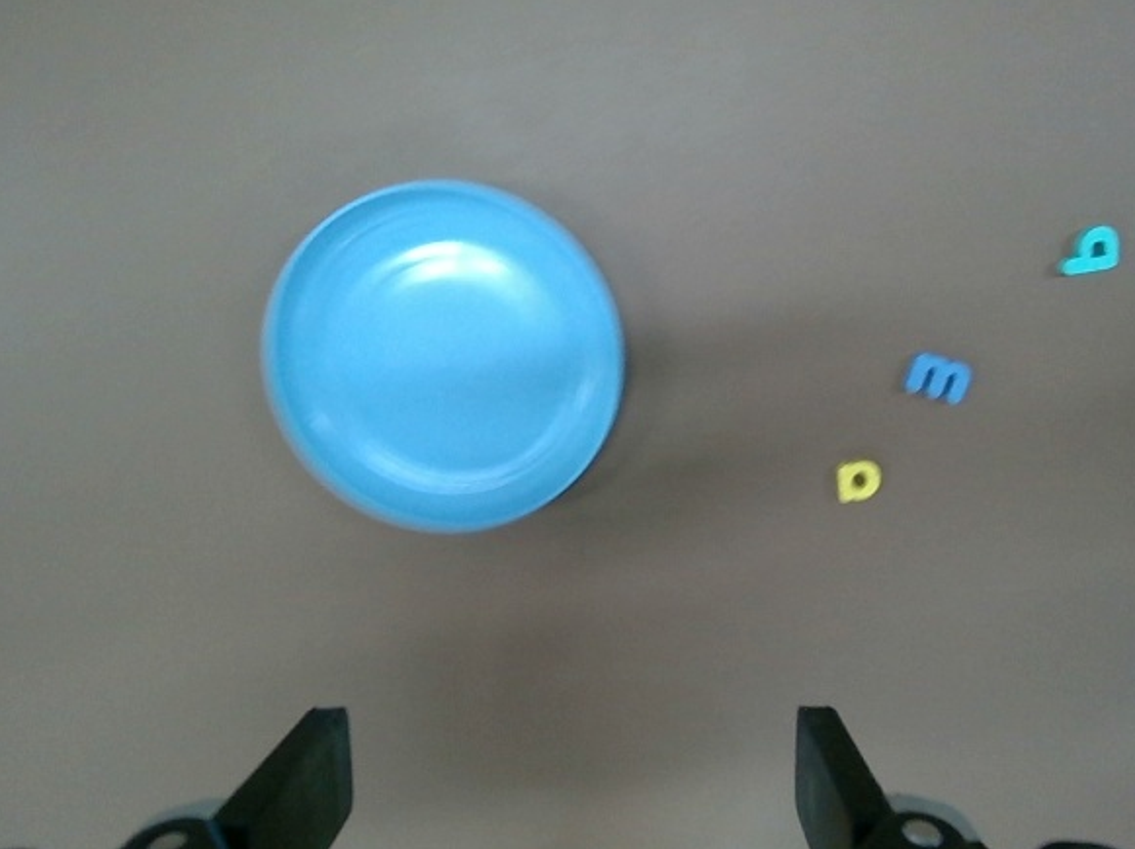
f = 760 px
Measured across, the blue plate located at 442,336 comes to 19.9 cm.
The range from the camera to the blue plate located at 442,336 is 43.7 cm.
